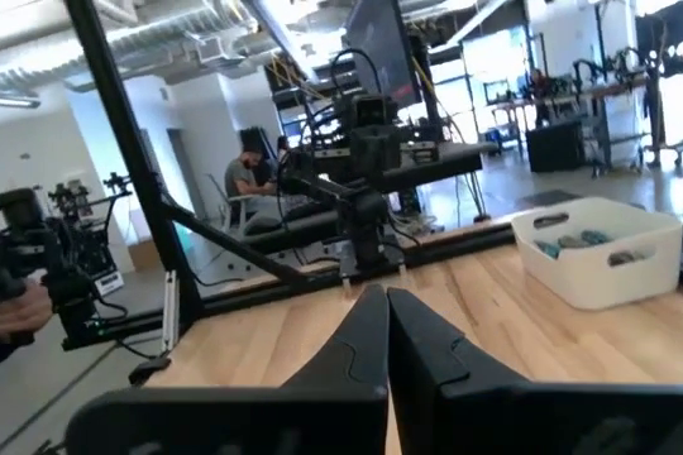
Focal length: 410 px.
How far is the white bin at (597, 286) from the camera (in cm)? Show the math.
Real size ≈ 18.8 cm
Edges: (526, 269), (680, 233)
Size in the image = √((680 - 526)² + (269 - 233)²) = 158 px
Distance from the camera = focal length × real size / size in the image = 410 × 18.8 / 158 = 48.8 cm
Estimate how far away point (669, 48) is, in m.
3.58
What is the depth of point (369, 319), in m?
0.08
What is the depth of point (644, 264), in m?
0.46
